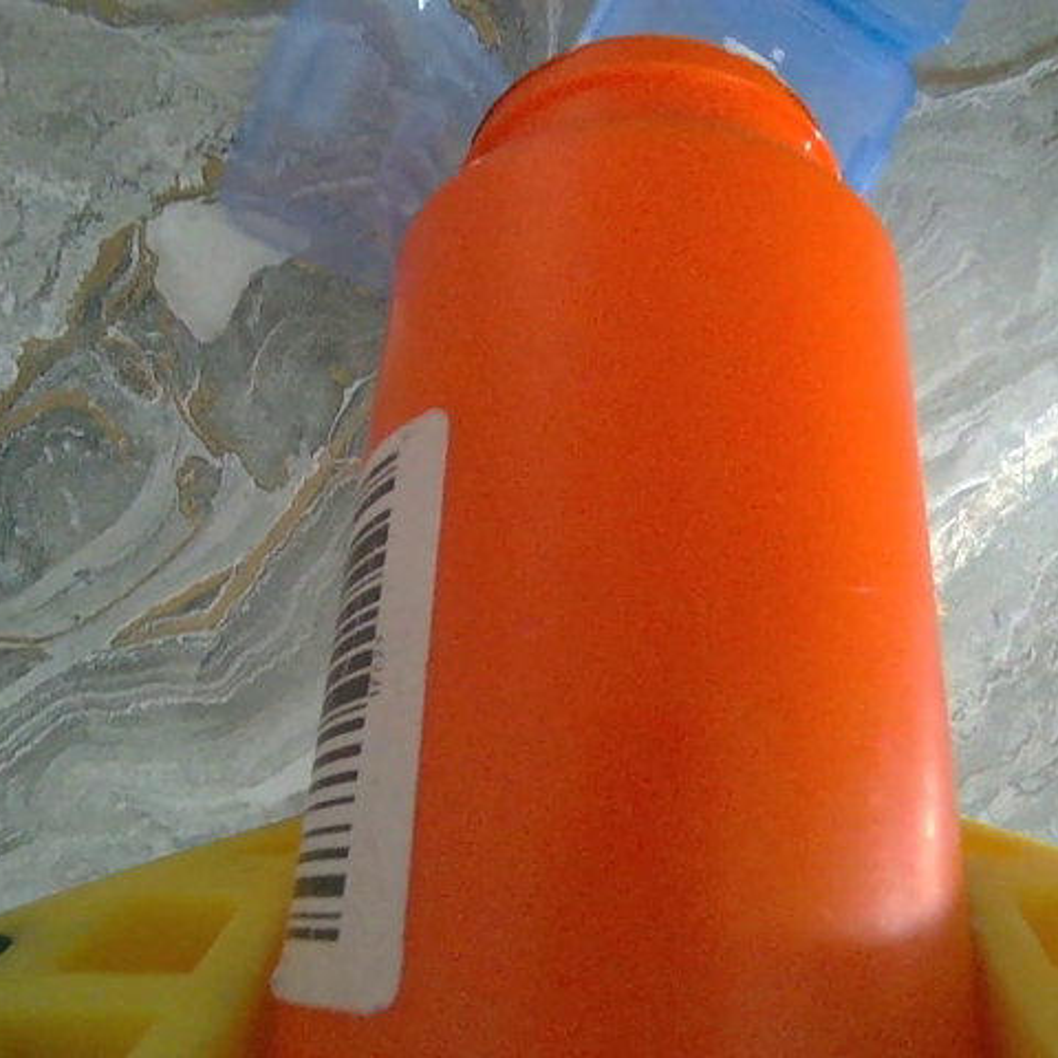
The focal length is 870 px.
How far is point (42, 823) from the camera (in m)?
0.137
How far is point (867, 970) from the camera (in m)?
0.052
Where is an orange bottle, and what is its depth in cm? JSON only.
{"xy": [635, 794], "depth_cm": 5.1}
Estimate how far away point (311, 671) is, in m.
0.138
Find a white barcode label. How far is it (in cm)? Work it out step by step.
Pixel: (342, 957)
Edges: (332, 1007), (437, 412)
Size in the image = √((437 - 332)² + (1007 - 412)²) = 604 px
True size ≈ 4.1 cm
Depth = focal length × true size / size in the image = 870 × 4.1 / 604 = 5.9 cm
